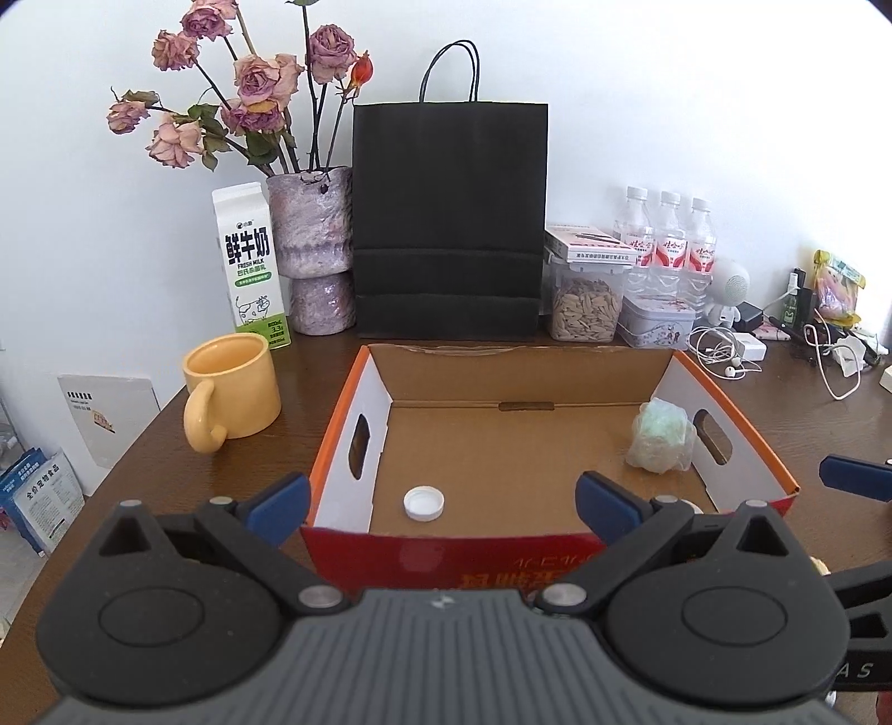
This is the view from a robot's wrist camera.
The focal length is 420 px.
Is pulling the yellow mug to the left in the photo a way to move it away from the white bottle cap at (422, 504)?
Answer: Yes
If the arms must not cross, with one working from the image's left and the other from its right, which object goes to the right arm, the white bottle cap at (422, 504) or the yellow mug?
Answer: The white bottle cap
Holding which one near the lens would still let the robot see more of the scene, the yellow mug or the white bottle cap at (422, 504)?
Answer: The white bottle cap
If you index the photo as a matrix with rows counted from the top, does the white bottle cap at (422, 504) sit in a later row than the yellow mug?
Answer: Yes
